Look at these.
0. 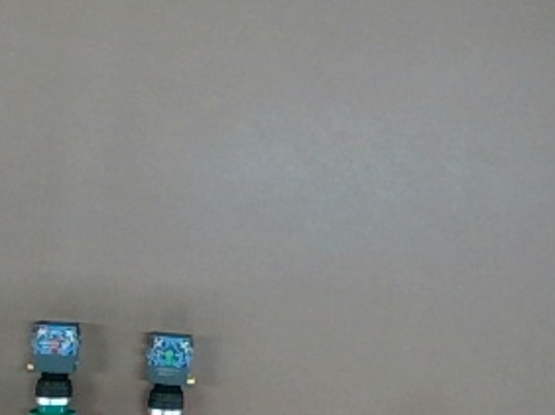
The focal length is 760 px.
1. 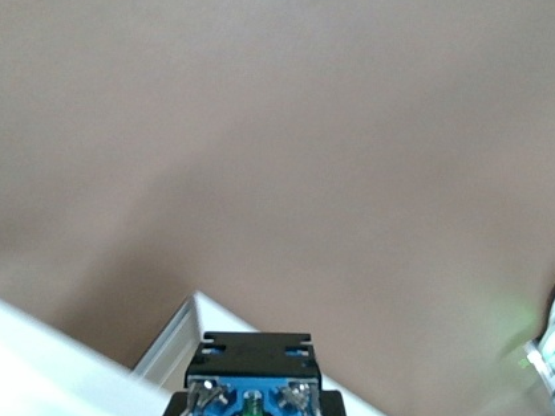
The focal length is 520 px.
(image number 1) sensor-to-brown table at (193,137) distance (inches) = 20.0
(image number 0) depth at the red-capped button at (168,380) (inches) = 23.8
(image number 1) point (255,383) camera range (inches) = 4.9
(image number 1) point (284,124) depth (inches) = 20.6
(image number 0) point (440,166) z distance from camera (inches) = 25.7
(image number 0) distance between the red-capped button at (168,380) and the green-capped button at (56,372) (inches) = 3.6
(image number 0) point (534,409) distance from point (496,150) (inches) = 8.8
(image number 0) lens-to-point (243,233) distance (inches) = 25.2
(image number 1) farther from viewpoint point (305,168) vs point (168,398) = point (305,168)
